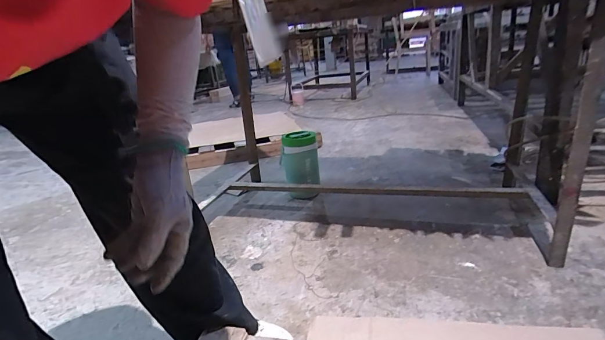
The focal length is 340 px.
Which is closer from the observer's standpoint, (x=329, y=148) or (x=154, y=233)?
(x=154, y=233)

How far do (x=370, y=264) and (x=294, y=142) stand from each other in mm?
671

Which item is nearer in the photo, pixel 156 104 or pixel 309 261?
pixel 156 104

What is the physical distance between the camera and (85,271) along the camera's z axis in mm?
1195

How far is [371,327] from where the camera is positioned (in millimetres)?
662

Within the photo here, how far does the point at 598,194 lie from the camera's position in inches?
49.89

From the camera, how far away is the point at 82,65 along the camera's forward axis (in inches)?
15.79

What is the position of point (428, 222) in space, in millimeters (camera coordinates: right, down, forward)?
(483, 201, 1300)

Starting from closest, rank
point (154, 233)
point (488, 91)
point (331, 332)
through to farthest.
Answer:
point (154, 233) < point (331, 332) < point (488, 91)

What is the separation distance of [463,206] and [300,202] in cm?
68.8

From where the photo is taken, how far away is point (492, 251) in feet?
3.470

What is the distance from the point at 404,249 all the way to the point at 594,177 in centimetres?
102.5

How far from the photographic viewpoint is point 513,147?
1.371 metres

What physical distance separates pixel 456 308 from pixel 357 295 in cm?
24.5

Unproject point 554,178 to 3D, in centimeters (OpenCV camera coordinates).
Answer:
(91.1, 3.0, 123.0)

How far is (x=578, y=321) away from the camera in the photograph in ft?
2.571

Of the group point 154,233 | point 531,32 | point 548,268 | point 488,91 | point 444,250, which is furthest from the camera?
point 488,91

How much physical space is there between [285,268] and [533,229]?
2.826ft

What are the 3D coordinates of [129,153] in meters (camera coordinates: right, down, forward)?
(-0.245, -0.023, 0.480)

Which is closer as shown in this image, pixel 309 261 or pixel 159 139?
pixel 159 139

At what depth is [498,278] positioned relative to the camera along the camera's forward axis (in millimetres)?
942

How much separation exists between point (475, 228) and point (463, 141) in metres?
1.110

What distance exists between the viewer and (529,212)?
1.231 m
